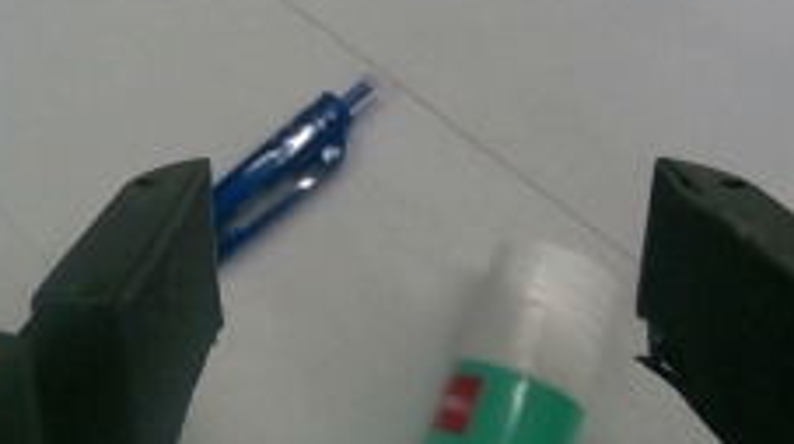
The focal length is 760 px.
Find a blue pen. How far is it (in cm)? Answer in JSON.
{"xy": [295, 162], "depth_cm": 17.8}
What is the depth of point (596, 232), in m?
0.169
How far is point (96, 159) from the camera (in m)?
0.192
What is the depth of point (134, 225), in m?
0.081
